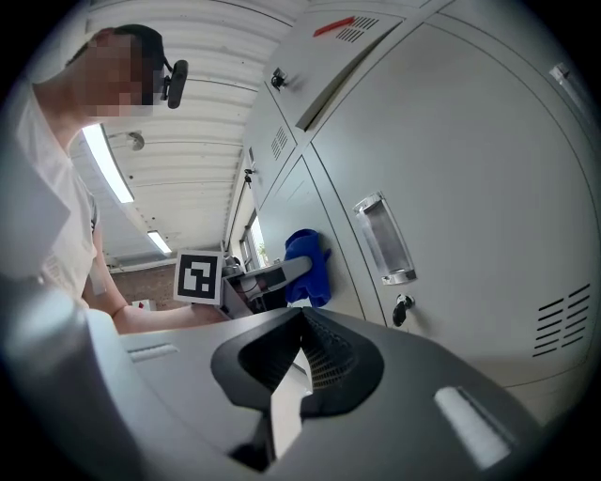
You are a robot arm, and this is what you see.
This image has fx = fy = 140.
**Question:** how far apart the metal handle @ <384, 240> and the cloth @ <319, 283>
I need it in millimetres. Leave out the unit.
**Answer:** 112

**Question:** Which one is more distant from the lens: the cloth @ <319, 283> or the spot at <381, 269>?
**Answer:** cloth @ <319, 283>

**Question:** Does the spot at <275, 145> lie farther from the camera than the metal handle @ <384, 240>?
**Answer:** Yes

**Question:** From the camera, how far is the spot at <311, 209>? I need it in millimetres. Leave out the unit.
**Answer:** 248

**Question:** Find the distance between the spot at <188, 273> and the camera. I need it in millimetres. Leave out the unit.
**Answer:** 145

